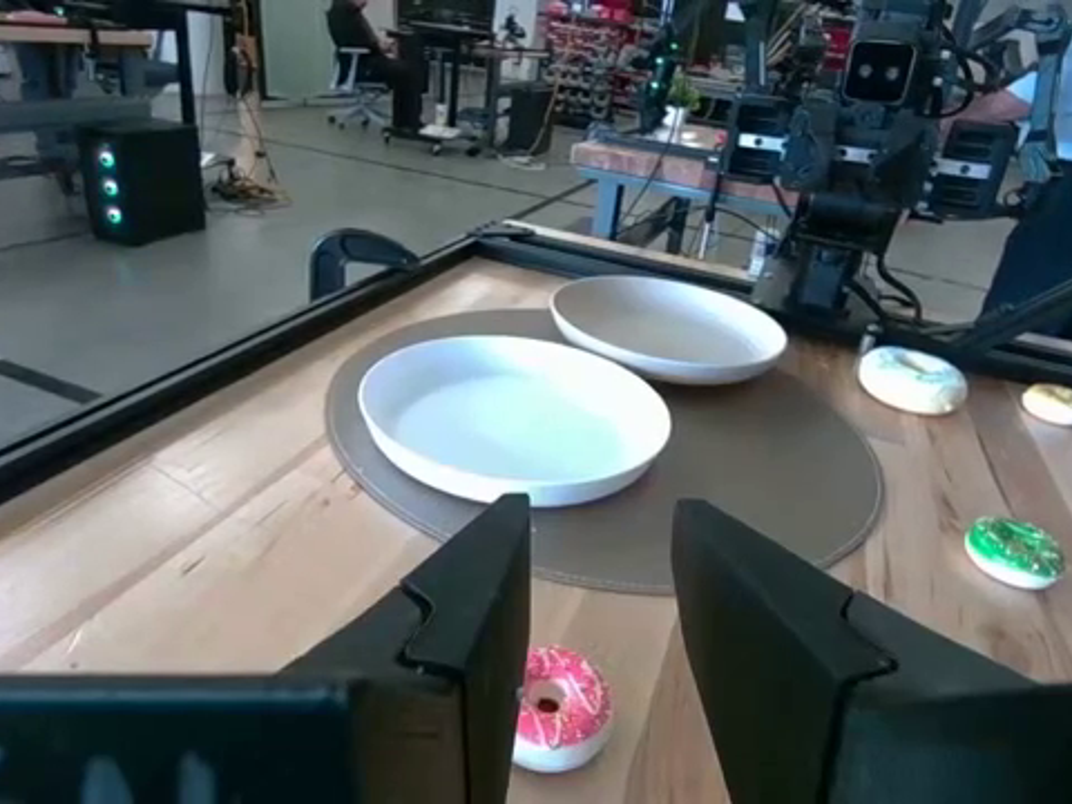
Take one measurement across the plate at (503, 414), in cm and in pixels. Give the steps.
Real size ≈ 19.4 cm
Opposite edges: (361, 408), (668, 433)
Apparent size = √((668 - 361)² + (433 - 408)²) = 308 px
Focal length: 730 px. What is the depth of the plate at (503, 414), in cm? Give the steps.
Depth = focal length × real size / apparent size = 730 × 19.4 / 308 = 46.0 cm
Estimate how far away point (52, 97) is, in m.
3.260
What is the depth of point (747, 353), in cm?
62.8
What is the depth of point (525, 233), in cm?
88.3
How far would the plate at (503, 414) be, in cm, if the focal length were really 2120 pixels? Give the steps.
Depth = focal length × real size / apparent size = 2120 × 19.4 / 308 = 133.5 cm
